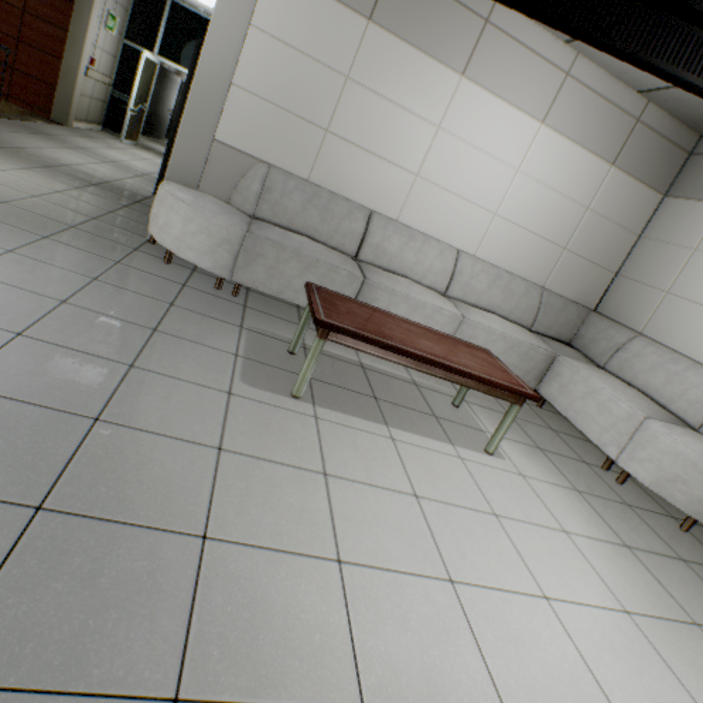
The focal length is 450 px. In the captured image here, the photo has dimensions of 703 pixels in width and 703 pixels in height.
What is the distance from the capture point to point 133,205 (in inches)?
211

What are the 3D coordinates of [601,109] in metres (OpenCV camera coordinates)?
(2.63, -2.54, 4.58)

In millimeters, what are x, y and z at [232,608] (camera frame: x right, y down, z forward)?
(-352, 764, 1386)

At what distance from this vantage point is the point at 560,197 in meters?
4.90

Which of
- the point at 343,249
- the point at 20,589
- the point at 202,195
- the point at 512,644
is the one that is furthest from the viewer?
the point at 343,249

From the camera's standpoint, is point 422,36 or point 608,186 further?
point 608,186

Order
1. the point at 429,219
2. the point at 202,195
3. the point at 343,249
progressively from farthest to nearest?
the point at 429,219 → the point at 343,249 → the point at 202,195

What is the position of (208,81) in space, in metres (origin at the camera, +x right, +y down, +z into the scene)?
(-1.25, -2.38, 3.94)

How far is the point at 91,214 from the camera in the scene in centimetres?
436

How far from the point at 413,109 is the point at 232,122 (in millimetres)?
1725

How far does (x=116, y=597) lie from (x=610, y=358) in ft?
16.1

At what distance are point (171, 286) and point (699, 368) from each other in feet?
15.1

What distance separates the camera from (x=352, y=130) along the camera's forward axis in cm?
431

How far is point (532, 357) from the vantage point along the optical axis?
4621mm

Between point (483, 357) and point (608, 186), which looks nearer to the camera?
point (483, 357)

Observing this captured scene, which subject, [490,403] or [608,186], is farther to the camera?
[608,186]

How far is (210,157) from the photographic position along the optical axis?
4.22 metres

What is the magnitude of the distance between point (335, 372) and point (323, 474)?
1.25m

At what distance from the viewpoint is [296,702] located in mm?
1226

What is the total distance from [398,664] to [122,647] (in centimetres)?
80

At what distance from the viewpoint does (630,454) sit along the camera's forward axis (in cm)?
359

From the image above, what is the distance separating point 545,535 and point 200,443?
189 cm

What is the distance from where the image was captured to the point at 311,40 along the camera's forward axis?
3954mm
